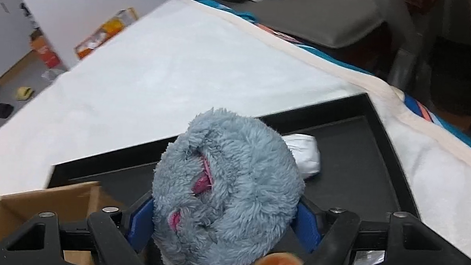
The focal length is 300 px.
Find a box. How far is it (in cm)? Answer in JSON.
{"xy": [72, 202], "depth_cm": 23.3}
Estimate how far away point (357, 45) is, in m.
0.459
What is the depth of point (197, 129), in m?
0.120
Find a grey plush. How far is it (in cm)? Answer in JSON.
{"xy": [228, 225], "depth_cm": 10.7}
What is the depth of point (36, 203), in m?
0.238
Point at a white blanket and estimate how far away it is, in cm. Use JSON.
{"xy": [191, 57], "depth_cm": 50.2}
